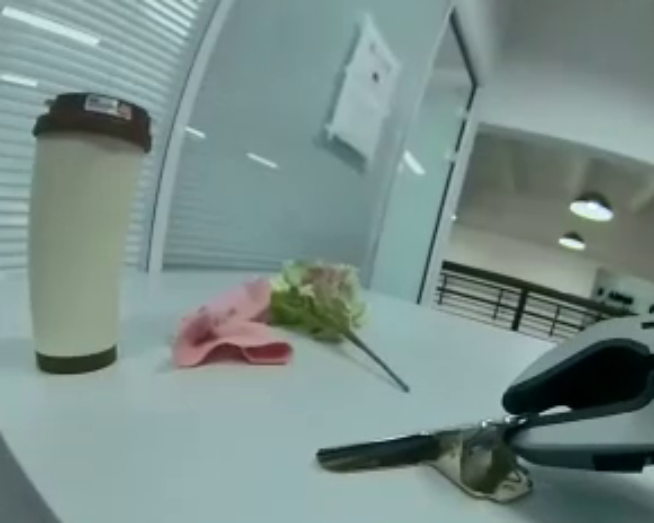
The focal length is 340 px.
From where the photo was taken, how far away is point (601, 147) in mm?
2027

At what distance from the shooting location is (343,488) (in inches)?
5.74

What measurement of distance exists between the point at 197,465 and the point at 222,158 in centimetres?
89.8

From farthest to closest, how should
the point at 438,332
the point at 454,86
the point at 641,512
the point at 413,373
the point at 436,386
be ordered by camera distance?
1. the point at 454,86
2. the point at 438,332
3. the point at 413,373
4. the point at 436,386
5. the point at 641,512

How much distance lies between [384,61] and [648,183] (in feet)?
10.663

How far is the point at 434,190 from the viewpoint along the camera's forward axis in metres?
2.316

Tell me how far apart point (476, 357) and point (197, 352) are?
1.225 ft

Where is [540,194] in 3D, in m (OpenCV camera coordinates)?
(2.212, -0.867, 3.346)

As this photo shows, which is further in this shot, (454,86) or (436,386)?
(454,86)

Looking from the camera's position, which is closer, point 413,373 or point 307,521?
point 307,521

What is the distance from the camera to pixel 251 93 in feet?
3.209

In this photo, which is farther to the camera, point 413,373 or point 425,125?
point 425,125

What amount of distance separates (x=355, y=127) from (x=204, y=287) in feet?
3.027

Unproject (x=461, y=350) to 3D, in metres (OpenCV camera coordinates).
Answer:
(0.203, 0.133, 0.490)

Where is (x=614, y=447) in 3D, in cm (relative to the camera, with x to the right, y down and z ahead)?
(12.4, 7.7, 9.8)

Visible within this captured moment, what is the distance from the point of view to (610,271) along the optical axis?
9.291ft

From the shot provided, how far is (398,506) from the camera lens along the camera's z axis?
0.132 m

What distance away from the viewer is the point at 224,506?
12.9cm

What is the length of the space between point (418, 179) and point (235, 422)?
6.553ft

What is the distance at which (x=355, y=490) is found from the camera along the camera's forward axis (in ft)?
0.475

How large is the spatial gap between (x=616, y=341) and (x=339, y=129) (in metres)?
1.264

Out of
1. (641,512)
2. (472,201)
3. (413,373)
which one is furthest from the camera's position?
(472,201)

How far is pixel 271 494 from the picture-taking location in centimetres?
13.9
